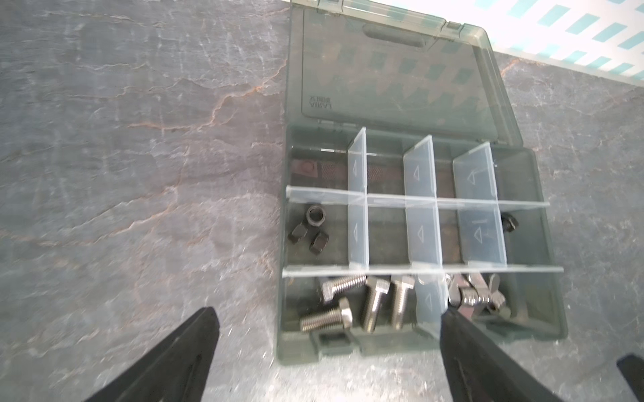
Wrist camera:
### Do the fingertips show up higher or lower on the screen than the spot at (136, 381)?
In the picture, the fingertips appear higher than the spot at (136, 381).

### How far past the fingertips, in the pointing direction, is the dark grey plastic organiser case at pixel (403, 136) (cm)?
That'd be 17.5 centimeters.

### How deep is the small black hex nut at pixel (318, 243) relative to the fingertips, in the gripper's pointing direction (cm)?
11.7 centimeters from the fingertips.

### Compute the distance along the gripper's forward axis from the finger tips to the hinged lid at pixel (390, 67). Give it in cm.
About 28.9 centimeters.

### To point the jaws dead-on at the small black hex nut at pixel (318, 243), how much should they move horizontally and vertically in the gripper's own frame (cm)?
You'd move 0.5 centimeters left and 5.3 centimeters down.

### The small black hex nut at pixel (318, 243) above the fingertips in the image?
Yep.

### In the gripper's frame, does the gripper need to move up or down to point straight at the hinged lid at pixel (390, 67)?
It's up.

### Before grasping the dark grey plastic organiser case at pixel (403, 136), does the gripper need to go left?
Nope

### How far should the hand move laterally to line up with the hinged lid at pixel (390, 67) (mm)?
93 millimeters right, approximately.

